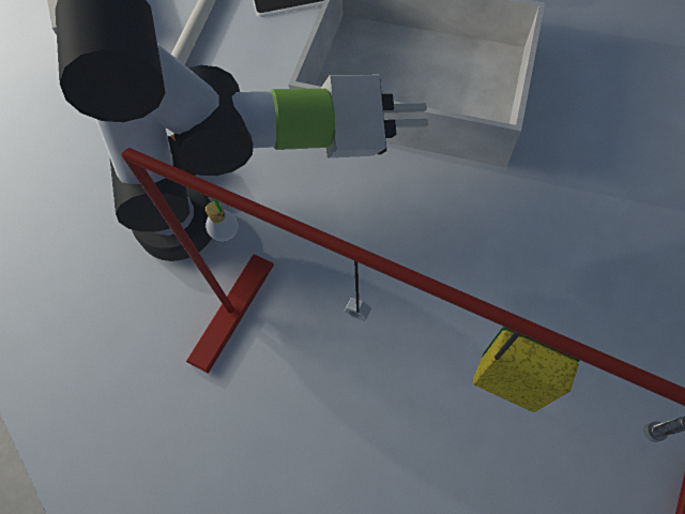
- How far is the sponge located at 526,372 to the bulb located at 221,223 in centimeters?
= 24.4
- Tell me the distance between the bolt located at 663,429 and the bin located at 435,66. In centimeters, please.
= 65.4
- Is the bolt located at 663,429 farther from the camera than the bin located at 435,66, or is it the other way around?
= bin
- What's nearer the camera in this picture, the surface at 106,182 or the surface at 119,4?
= surface at 119,4
- Compute the depth of the bulb located at 221,223 in camera coordinates. In centimeters, please.
= 40.2
- distance camera the sponge located at 526,372
In centimeters, please.
= 37.7
- I'm wondering how far the surface at 119,4 is from the surface at 78,289. In centimeters, please.
= 39.7
- camera to the surface at 78,289 distance pls
In centimeters, please.
= 70.9
